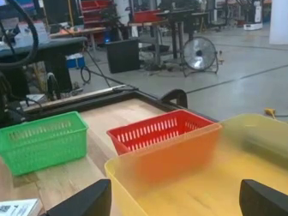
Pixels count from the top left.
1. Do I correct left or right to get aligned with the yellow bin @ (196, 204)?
Right for the yellow bin @ (196, 204).
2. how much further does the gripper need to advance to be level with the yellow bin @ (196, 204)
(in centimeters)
I'd say 20.9cm.
